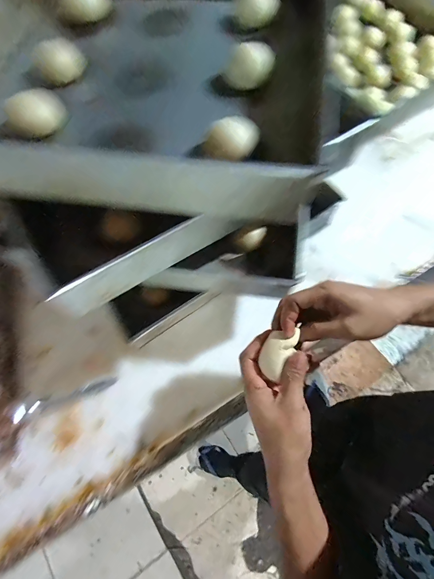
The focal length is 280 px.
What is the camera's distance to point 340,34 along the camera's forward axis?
0.76 metres

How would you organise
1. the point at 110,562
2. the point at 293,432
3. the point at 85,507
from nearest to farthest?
the point at 293,432
the point at 85,507
the point at 110,562

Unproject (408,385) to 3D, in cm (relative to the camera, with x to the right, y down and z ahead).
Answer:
(89.0, 44.5, 132.7)

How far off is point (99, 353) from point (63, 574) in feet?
4.17

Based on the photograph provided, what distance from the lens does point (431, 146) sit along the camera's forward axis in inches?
23.30

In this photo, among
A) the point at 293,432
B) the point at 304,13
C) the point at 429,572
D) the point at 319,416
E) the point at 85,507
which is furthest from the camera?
the point at 319,416

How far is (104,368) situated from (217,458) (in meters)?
0.97

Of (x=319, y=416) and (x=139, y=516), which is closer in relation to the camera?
(x=319, y=416)

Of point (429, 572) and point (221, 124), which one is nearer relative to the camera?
point (429, 572)

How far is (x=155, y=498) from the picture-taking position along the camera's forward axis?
117.9cm

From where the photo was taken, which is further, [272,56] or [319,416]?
[319,416]

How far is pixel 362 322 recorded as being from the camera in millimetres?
269

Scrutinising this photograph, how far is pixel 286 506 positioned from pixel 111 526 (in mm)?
1273

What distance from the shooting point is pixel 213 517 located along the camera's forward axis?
1157 millimetres

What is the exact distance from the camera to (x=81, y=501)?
1.272 ft

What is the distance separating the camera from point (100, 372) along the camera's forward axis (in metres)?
0.45

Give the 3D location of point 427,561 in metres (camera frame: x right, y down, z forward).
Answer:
(0.140, 0.182, 0.190)

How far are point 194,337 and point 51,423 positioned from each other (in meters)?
0.24

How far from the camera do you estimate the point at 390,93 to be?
607 mm

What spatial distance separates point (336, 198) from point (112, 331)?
418 millimetres

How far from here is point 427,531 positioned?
204 mm

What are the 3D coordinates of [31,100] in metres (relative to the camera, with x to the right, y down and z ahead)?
(-0.207, -0.211, 0.318)

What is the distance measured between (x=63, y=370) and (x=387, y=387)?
1.40 metres
